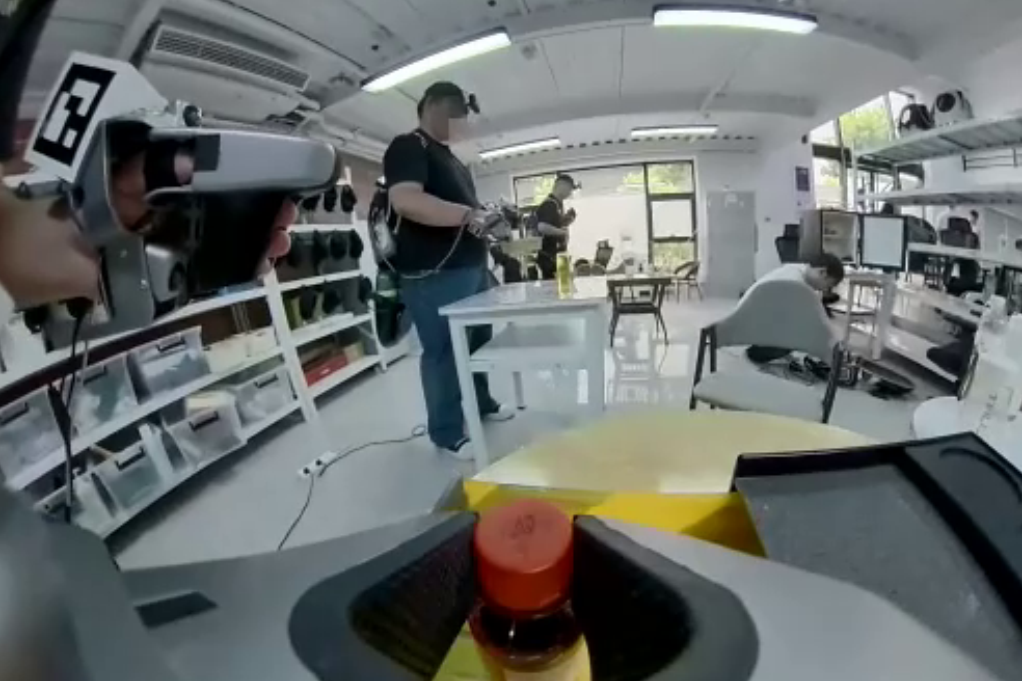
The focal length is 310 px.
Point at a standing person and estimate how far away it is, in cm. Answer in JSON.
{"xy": [431, 235], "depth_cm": 117.0}
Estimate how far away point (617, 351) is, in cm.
290.8
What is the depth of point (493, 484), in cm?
24.6
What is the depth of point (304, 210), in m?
2.148
